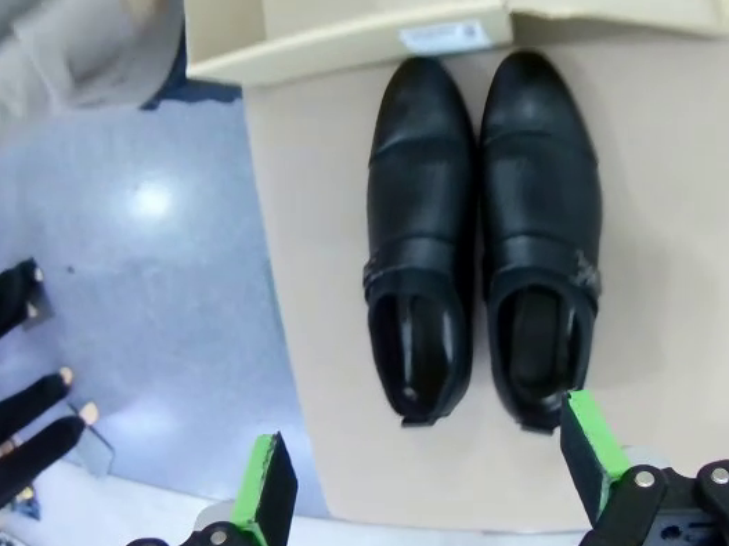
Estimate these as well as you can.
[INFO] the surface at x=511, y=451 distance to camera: 44.2 centimetres
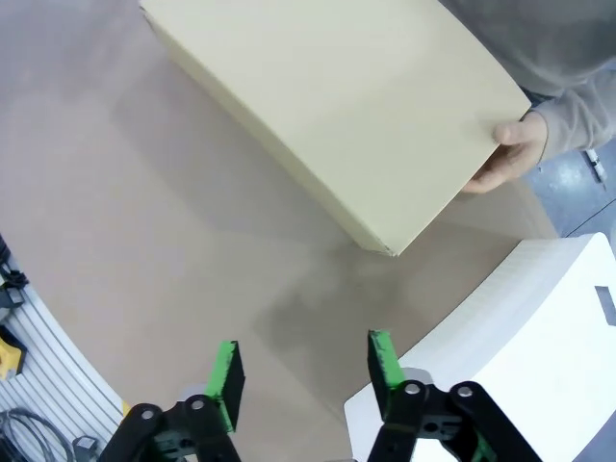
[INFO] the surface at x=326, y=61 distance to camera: 25.9 centimetres
